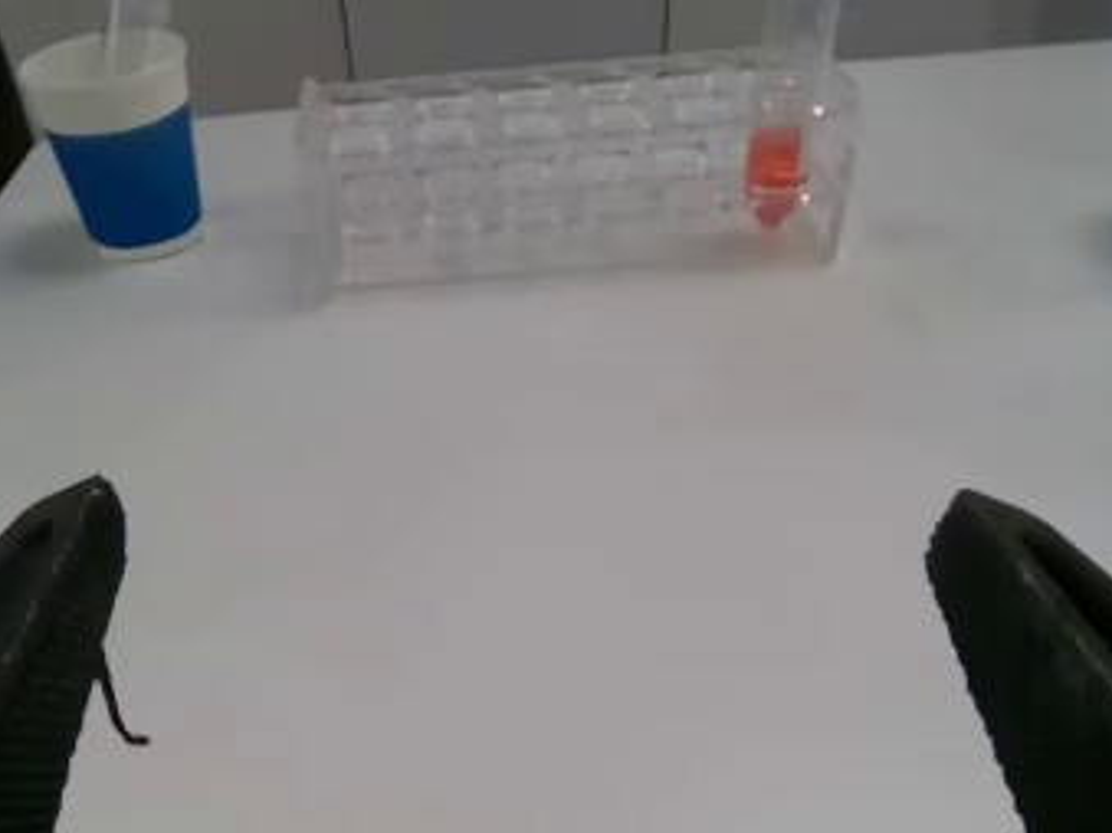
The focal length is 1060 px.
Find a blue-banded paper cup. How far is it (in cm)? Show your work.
Pixel: (113, 116)
Edge pixels: (57, 152), (191, 139)
Size in the image = sqrt((191 - 57)**2 + (152 - 139)**2) = 135 px
Actual size ~ 6.2 cm
Depth = focal length * actual size / size in the image = 1060 * 6.2 / 135 = 48.7 cm
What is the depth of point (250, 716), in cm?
31.4
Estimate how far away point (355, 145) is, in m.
0.449
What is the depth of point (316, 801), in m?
0.291
